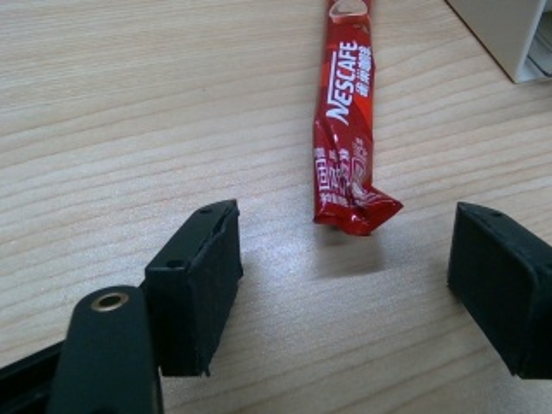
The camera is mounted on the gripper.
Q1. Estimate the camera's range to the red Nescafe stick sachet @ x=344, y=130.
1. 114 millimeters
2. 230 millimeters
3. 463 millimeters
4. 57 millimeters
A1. 1

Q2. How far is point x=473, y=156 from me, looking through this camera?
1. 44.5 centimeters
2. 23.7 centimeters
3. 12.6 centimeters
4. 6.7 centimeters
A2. 3

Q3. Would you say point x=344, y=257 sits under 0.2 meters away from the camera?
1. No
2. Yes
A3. 2

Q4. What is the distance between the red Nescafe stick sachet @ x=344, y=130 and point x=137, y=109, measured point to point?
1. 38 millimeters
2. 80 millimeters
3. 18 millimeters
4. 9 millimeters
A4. 2

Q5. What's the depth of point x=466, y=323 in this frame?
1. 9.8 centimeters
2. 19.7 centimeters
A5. 1

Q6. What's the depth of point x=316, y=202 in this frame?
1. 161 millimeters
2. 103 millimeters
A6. 2

